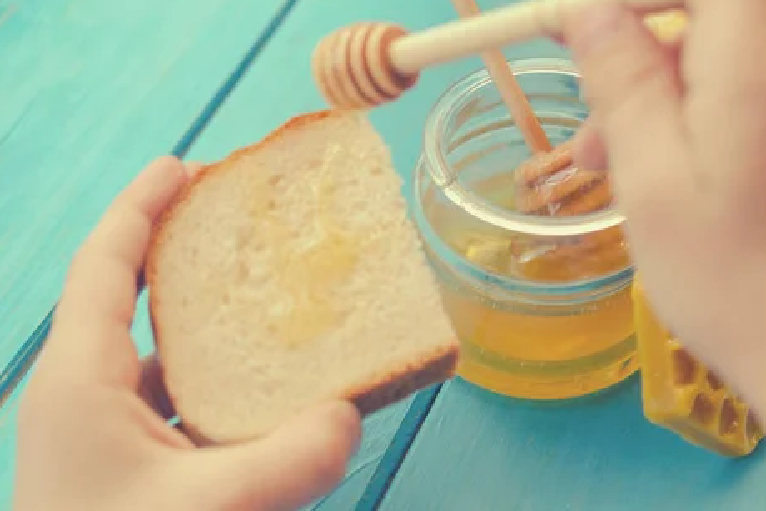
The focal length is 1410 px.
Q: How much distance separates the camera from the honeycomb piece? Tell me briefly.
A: It's about 44.6cm away.
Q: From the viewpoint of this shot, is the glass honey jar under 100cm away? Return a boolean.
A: true
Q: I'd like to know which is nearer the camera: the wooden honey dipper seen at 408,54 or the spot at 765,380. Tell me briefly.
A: The closer one is the spot at 765,380.
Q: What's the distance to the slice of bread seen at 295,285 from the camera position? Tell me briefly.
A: Roughly 45.6cm from the viewpoint.
